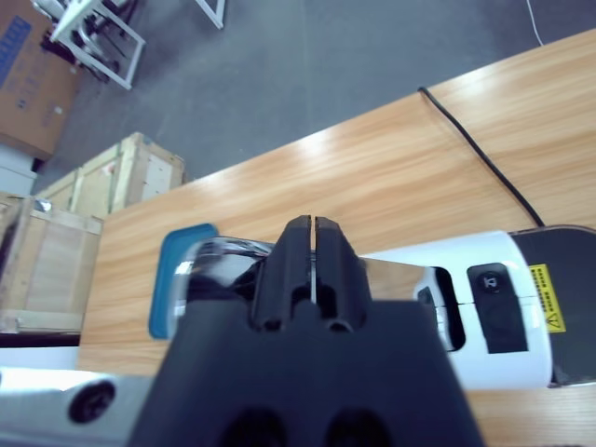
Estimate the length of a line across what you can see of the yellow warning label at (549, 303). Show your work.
Physical size ≈ 4.4 cm
Endpoints: (538, 264), (557, 331)
Size in pixels = √((557 - 538)² + (331 - 264)²) = 70 px
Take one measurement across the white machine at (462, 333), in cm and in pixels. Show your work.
Physical size ≈ 9.3 cm
Endpoints: (445, 239), (473, 388)
Size in pixels = √((473 - 445)² + (388 - 239)²) = 152 px
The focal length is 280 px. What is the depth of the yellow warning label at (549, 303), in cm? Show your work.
Distance = focal length · physical size / size in pixels = 280 · 4.4 / 70 = 17.6 cm
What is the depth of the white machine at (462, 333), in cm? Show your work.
Distance = focal length · physical size / size in pixels = 280 · 9.3 / 152 = 17.1 cm
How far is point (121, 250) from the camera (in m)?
0.715
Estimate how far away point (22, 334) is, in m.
0.762
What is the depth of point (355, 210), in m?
0.449
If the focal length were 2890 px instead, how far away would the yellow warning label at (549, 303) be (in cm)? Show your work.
Distance = focal length · physical size / size in pixels = 2890 · 4.4 / 70 = 181.7 cm
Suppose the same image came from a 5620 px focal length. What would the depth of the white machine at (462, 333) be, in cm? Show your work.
Distance = focal length · physical size / size in pixels = 5620 · 9.3 / 152 = 343.9 cm
